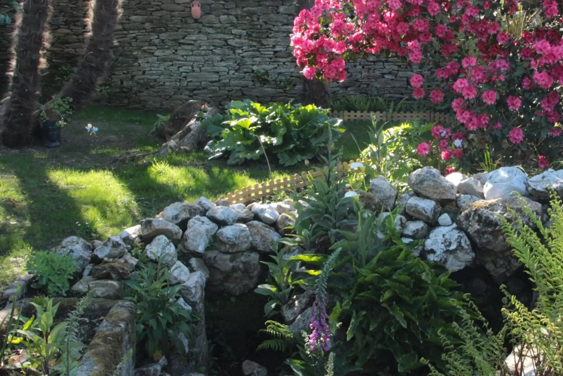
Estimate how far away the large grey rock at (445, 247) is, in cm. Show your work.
Edge pixels: (423, 252), (474, 252)
Actual size ~ 29.0 cm
Size in the image = 474 - 423 = 51 px
Focal length ~ 720 px
Depth = focal length * actual size / size in the image = 720 * 29.0 / 51 = 409.4 cm
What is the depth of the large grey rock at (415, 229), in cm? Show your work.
Edge pixels: (402, 229), (428, 229)
Actual size ~ 15.0 cm
Size in the image = 428 - 402 = 26 px
Depth = focal length * actual size / size in the image = 720 * 15.0 / 26 = 415.4 cm
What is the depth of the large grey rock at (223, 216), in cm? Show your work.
Edge pixels: (205, 215), (237, 215)
Actual size ~ 19.2 cm
Size in the image = 237 - 205 = 32 px
Depth = focal length * actual size / size in the image = 720 * 19.2 / 32 = 432.0 cm
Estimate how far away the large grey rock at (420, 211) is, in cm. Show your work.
Edge pixels: (406, 202), (439, 215)
Actual size ~ 21.0 cm
Size in the image = sqrt((439 - 406)**2 + (215 - 202)**2) = 35 px
Depth = focal length * actual size / size in the image = 720 * 21.0 / 35 = 432.0 cm
